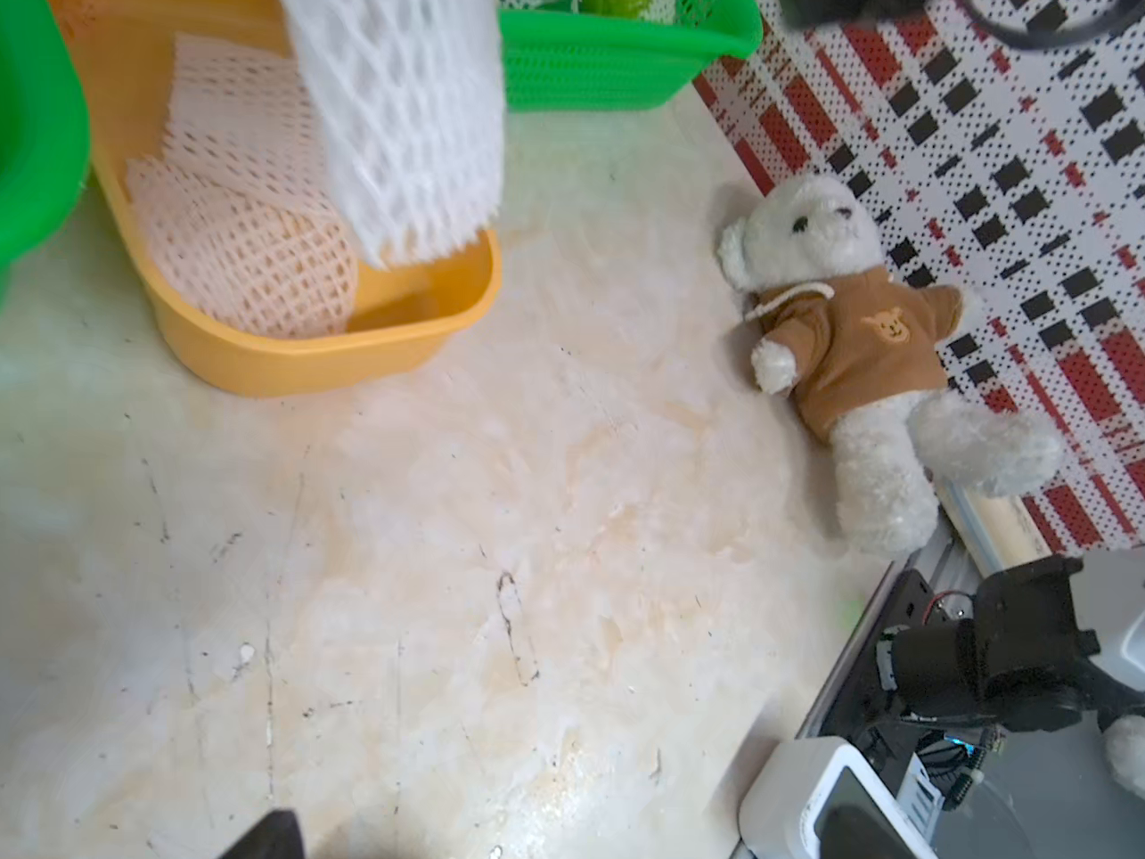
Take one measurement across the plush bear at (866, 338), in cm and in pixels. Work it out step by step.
Actual span ≈ 27.0 cm
Endpoints: (779, 186), (948, 479)
Apparent span = √((948 − 779)² + (479 − 186)²) = 338 px
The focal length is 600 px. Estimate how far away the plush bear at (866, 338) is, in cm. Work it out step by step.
Distance = focal length × actual span / apparent span = 600 × 27.0 / 338 = 47.9 cm
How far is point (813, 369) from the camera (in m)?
0.49
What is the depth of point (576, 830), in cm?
30.6
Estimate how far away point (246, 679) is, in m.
0.25
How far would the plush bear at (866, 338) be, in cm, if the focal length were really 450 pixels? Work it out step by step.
Distance = focal length × actual span / apparent span = 450 × 27.0 / 338 = 35.9 cm
